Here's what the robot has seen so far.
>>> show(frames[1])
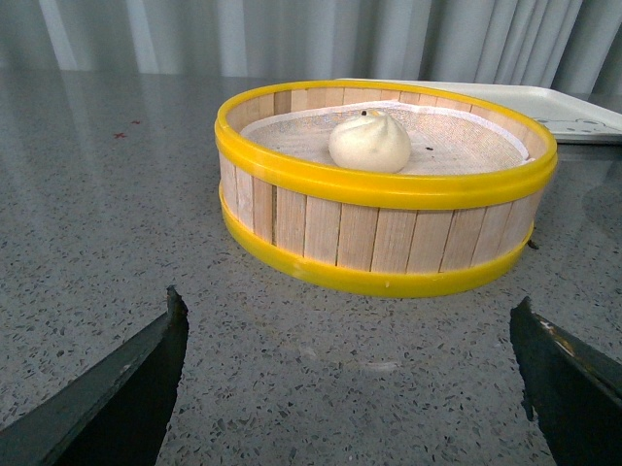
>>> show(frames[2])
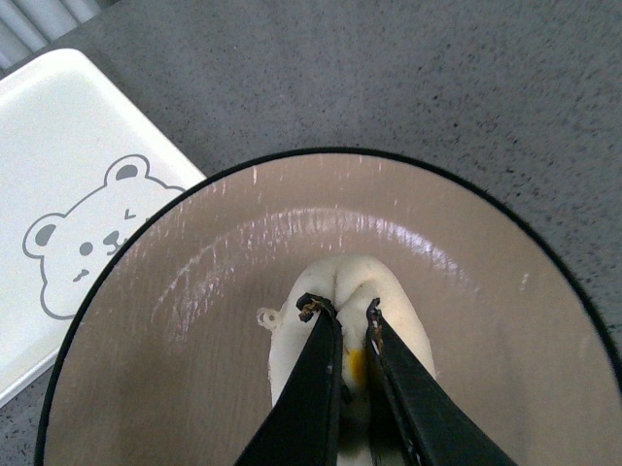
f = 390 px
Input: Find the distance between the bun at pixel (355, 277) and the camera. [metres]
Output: 0.101 metres
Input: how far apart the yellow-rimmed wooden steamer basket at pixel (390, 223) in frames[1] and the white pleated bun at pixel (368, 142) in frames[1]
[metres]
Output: 0.095 metres
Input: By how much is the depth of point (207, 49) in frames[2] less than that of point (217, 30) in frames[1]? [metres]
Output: 0.331 metres
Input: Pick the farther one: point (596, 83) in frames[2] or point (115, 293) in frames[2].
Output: Point (596, 83) in frames[2]
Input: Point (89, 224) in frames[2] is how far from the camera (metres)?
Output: 0.268 metres
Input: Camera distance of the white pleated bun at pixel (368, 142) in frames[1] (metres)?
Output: 0.255 metres
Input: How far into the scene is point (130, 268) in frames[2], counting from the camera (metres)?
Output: 0.184 metres
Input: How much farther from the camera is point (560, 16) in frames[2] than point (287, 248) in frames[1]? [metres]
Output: 0.074 metres
